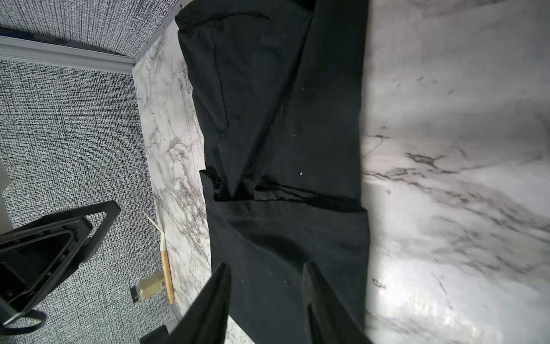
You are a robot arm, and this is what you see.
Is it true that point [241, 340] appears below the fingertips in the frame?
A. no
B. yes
B
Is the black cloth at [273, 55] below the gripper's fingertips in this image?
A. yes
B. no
B
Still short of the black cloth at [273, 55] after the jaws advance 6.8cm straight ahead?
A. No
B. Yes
B
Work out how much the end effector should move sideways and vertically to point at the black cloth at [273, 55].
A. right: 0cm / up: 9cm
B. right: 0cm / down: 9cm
A
